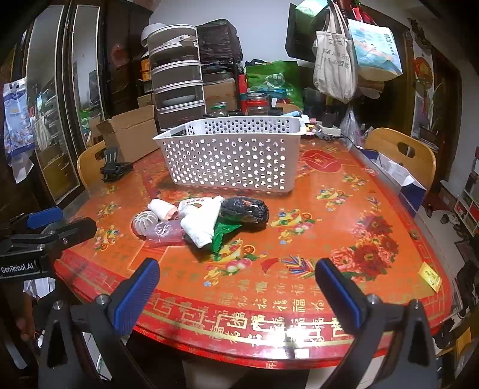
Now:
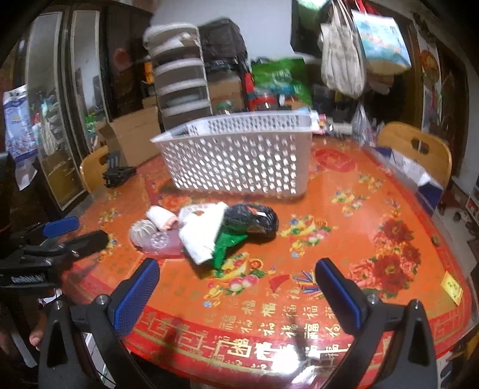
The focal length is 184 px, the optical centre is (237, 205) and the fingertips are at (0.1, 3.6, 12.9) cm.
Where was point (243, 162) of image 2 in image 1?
[237, 160]
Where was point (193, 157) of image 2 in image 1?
[191, 155]
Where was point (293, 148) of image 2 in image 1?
[283, 150]
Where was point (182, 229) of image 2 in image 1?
[183, 219]
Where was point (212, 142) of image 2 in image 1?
[209, 141]
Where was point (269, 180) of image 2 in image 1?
[260, 177]
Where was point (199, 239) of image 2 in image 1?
[200, 226]
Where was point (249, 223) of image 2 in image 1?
[243, 214]
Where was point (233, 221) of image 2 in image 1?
[229, 212]
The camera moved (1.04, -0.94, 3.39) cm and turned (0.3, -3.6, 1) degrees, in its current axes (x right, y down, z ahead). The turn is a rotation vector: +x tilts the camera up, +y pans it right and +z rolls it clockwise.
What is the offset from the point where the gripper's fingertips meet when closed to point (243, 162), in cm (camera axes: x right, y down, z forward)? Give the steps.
Match in image 1: (237, 160)
Lens distortion: small
Without the rotation = (237, 160) rotated by (-0.3, 3.6, -1) degrees = (248, 161)
Shift in x = 248 - 243 = 5 px, too small to triangulate
Depth by eye ≈ 28.2 cm
Right of the camera = (x - centre x) * depth / focal length = (243 - 237) * 28.2 / 184 = 0.9 cm
Down from the camera = (y - centre y) * depth / focal length = (162 - 205) * 28.2 / 184 = -6.6 cm
From the fingertips = (right, down, depth) - fingertips = (0.9, -6.6, 28.2) - (0.1, 3.6, 12.9) = (0.8, -10.2, 15.3) cm
Would closing now pinch that exact spot? no
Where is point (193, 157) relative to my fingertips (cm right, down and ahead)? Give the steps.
Match in image 1: (191, 155)
Lens distortion: small
Without the rotation = (191, 155) rotated by (-0.3, 3.6, -1) degrees = (202, 157)
Shift in x = 202 - 193 = 9 px, too small to triangulate
Depth by eye ≈ 30.6 cm
Right of the camera ≈ -7.6 cm
Down from the camera ≈ -8.3 cm
From the fingertips = (right, down, depth) - fingertips = (-7.6, -8.3, 30.6) - (0.1, 3.6, 12.9) = (-7.7, -11.9, 17.7) cm
Would closing now pinch that exact spot? no
